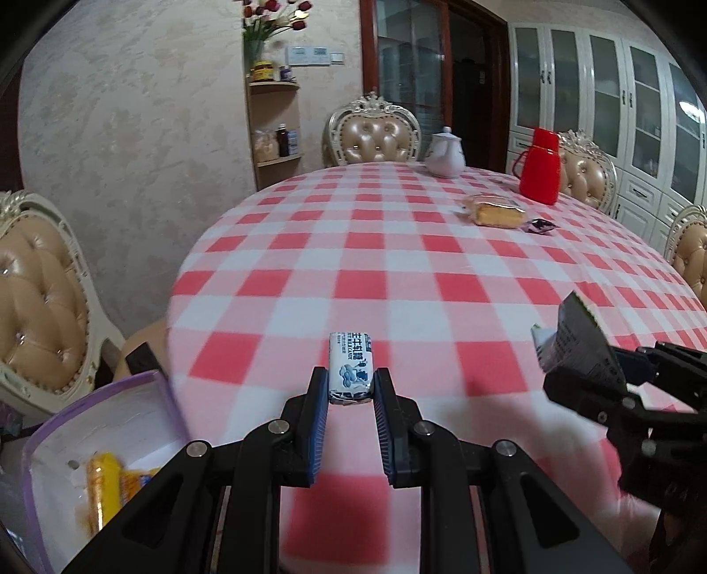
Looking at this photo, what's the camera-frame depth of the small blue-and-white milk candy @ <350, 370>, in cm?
About 11.9cm.
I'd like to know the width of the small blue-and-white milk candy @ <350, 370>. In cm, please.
Around 2.0cm, I'd say.
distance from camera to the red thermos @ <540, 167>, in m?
Roughly 0.569m.
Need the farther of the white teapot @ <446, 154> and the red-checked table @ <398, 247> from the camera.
The white teapot is deeper.
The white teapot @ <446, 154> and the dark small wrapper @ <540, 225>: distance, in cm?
It's about 39.8cm.
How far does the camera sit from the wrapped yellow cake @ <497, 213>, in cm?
Close to 41.0cm.
